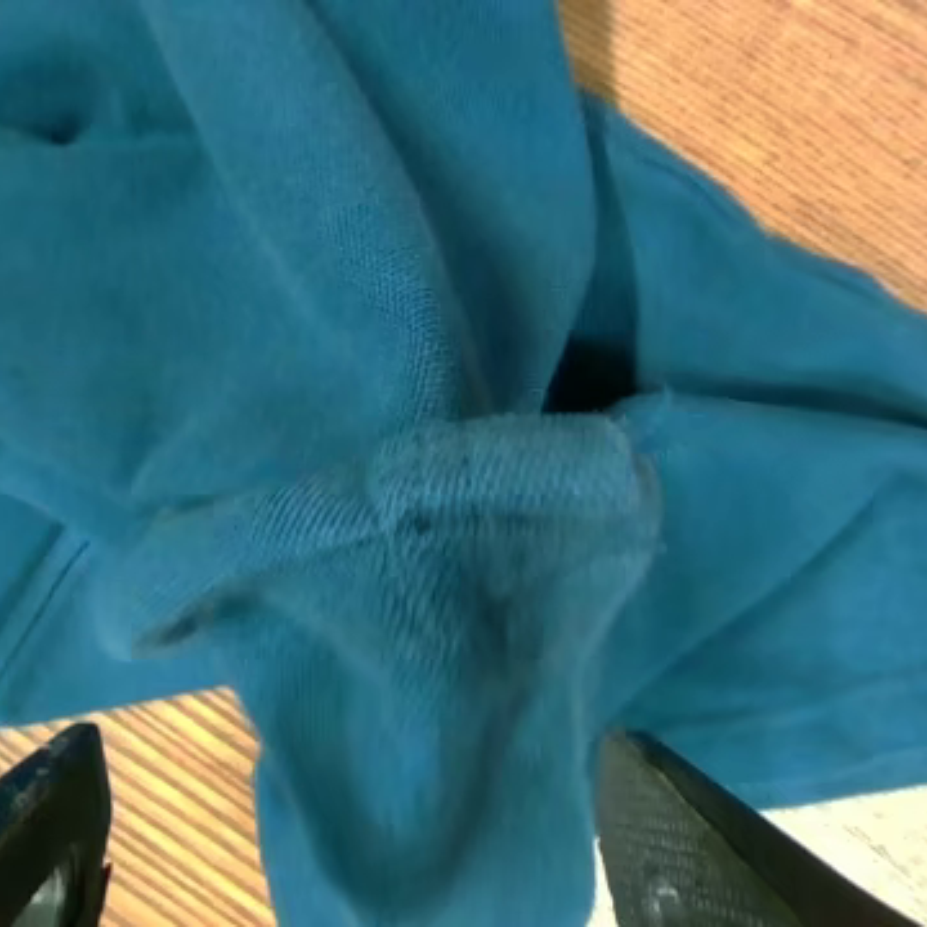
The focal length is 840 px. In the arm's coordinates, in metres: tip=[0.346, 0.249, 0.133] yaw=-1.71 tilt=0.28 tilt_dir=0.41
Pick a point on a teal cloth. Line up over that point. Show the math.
Teal cloth: at (168, 346)
Spot straight below the gripper: (448, 490)
Offset right in the picture ≈ -0.062 m
Offset up in the picture ≈ 0.042 m
Picture right, in the arm's axes = (cos(yaw), sin(yaw)) = (cos(-1.71), sin(-1.71)) = (-0.139, -0.990)
Picture up, in the arm's axes = (-sin(yaw), cos(yaw)) = (0.990, -0.139)
Move = offset right · picture right + offset up · picture up = -0.062 · (-0.139, -0.990) + 0.042 · (0.990, -0.139) = (0.050, 0.056) m
Target = tip + move = (0.346, 0.249) + (0.050, 0.056) = (0.396, 0.305) m
Distance to move = √(0.050² + 0.056²) = 0.075 m
Lined up before the move (within 0.02 m)? 0.075 ≥ 0.02, so no
